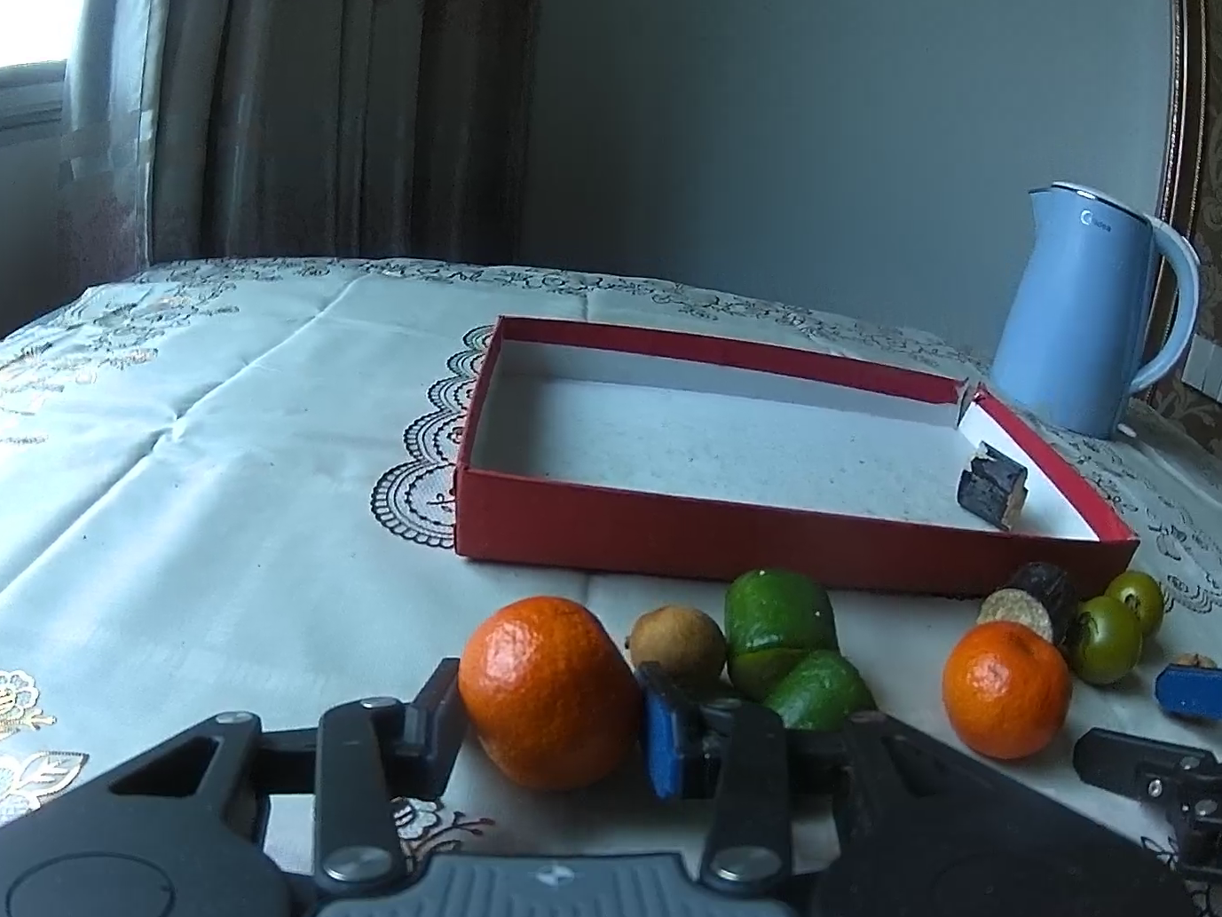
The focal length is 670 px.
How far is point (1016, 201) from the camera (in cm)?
91.6
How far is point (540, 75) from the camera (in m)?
1.14
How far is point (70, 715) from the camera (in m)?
0.14
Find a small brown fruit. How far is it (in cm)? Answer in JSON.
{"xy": [678, 637], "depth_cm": 16.7}
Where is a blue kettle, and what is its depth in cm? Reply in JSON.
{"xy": [1072, 336], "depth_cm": 45.6}
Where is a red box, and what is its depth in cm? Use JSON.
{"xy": [614, 448], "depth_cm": 30.3}
